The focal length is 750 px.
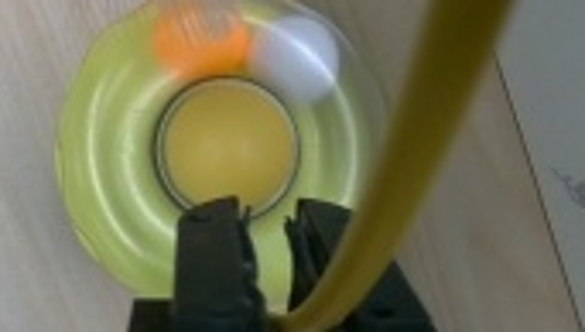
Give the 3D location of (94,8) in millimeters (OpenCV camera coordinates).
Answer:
(-63, -50, 233)

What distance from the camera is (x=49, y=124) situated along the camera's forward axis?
0.230 meters

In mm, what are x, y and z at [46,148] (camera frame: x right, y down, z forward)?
(-79, -6, 230)

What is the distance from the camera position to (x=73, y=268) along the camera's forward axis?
0.231 metres

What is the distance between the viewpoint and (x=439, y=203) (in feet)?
0.833

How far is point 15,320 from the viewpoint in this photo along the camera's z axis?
0.228 m

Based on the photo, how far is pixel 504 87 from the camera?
254mm

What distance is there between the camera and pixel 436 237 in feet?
0.833

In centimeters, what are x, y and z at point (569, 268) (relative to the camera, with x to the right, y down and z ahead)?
(8.9, 3.4, 25.2)

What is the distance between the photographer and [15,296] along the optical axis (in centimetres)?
22.8

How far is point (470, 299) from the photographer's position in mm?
256

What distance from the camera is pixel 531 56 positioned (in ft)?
0.761
